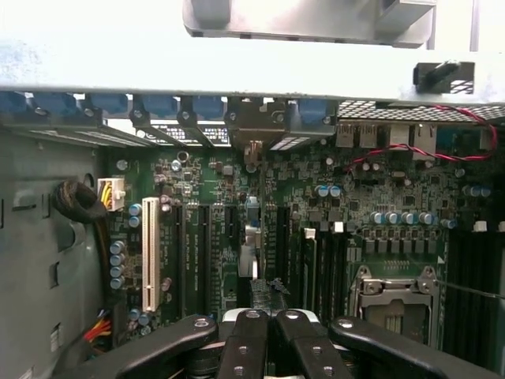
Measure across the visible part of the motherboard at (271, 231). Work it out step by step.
Actual span ≈ 27.2 cm
Opposite edges: (110, 228), (447, 236)
Apparent span = √((447 − 110)² + (236 − 228)²) = 337 px
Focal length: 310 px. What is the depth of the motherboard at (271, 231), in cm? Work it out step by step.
Depth = focal length × actual span ÷ apparent span = 310 × 27.2 ÷ 337 = 25.0 cm
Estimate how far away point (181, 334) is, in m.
0.09
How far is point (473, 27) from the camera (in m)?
0.27
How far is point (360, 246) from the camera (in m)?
0.25
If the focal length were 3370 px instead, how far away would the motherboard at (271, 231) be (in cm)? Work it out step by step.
Depth = focal length × actual span ÷ apparent span = 3370 × 27.2 ÷ 337 = 272.0 cm
